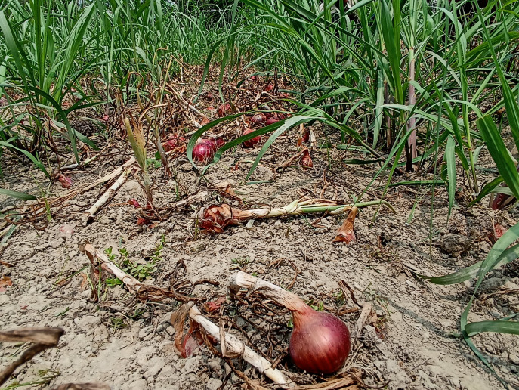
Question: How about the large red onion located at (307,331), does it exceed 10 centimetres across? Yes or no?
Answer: No

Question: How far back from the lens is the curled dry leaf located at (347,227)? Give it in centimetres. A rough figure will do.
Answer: 67 centimetres

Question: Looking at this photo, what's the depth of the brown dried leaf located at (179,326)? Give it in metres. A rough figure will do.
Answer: 0.50 metres

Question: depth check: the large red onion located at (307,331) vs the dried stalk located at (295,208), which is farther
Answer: The dried stalk

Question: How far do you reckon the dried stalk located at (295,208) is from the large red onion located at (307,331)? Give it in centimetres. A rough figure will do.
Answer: 27 centimetres

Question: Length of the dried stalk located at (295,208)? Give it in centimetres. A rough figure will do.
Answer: 28 centimetres

